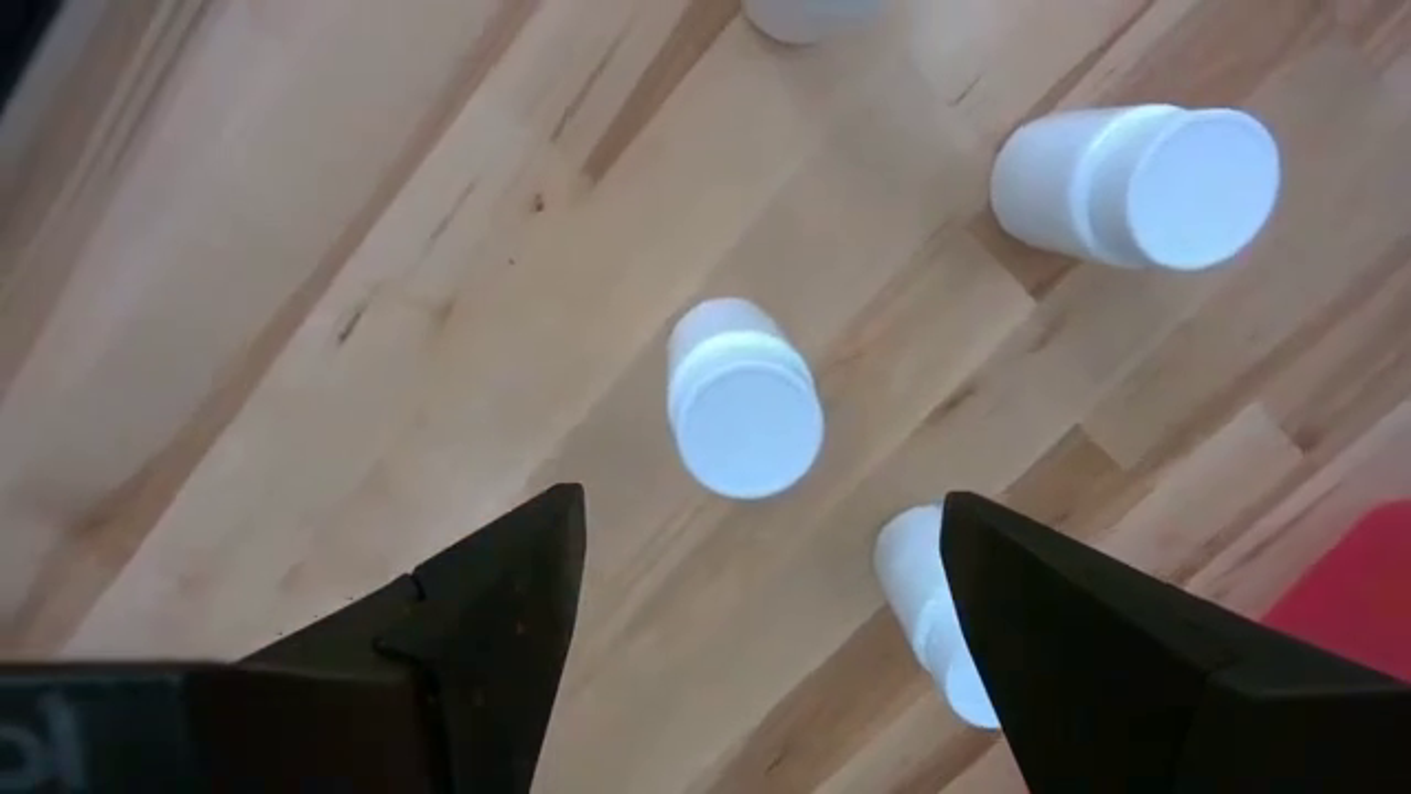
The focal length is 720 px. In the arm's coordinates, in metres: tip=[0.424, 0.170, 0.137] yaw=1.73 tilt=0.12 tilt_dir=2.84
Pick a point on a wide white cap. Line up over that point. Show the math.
Wide white cap: pixel (741, 398)
Where the gripper would land: (741, 420)
Error right in the image ≈ 0.000 m
Error up in the image ≈ 0.006 m
Image right, in the arm's axes = (cos(yaw), sin(yaw)) = (cos(1.73), sin(1.73)) = (-0.159, 0.987)
Image up, in the arm's axes = (-sin(yaw), cos(yaw)) = (-0.987, -0.159)
Move = error right · image right + error up · image up = 0.000 · (-0.159, 0.987) + 0.006 · (-0.987, -0.159) = (-0.006, -0.001) m
Target = tip + move = (0.424, 0.170) + (-0.006, -0.001) = (0.418, 0.169) m
Distance to move = √((-0.006)² + (-0.001)²) = 0.006 m
Lined up to begin with (within 0.02 m)? 0.006 < 0.02, so yes
